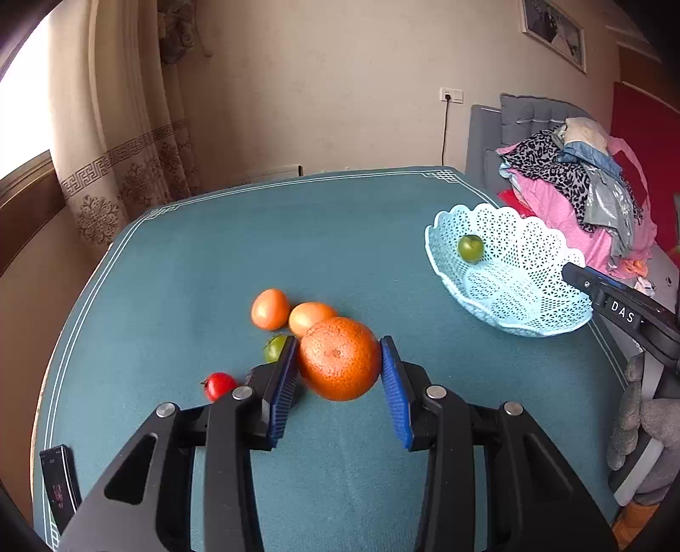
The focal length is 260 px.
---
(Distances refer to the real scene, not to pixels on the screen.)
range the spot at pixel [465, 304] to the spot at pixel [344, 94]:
1.403 m
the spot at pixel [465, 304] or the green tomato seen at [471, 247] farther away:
the green tomato seen at [471, 247]
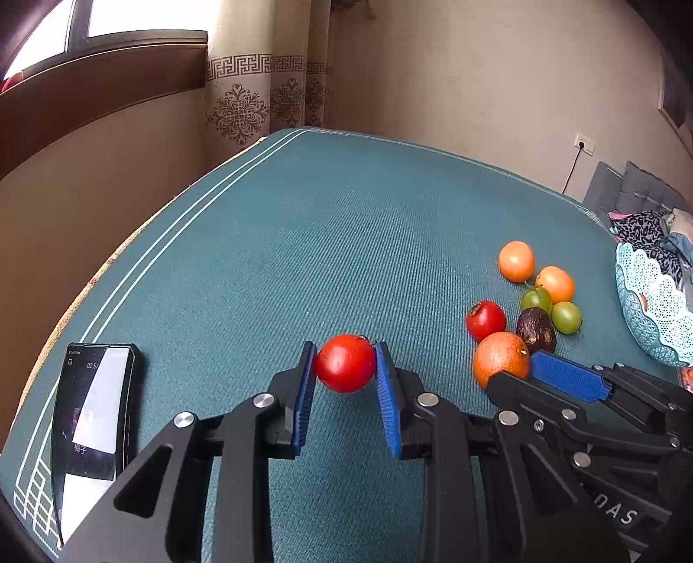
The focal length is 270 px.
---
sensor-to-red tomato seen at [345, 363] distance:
0.110 m
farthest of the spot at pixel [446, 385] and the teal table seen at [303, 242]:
the teal table seen at [303, 242]
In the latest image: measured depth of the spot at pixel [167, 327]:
0.150 m
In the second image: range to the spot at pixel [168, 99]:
0.345 m
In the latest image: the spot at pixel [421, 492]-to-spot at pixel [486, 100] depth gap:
0.911 m
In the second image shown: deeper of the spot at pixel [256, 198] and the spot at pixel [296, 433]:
the spot at pixel [256, 198]
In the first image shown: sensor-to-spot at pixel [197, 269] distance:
0.324 m
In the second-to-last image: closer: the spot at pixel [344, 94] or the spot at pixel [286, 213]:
the spot at pixel [286, 213]
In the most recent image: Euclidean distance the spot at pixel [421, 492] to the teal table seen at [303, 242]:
0.197 m
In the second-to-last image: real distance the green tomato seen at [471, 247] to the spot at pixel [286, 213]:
0.292 m
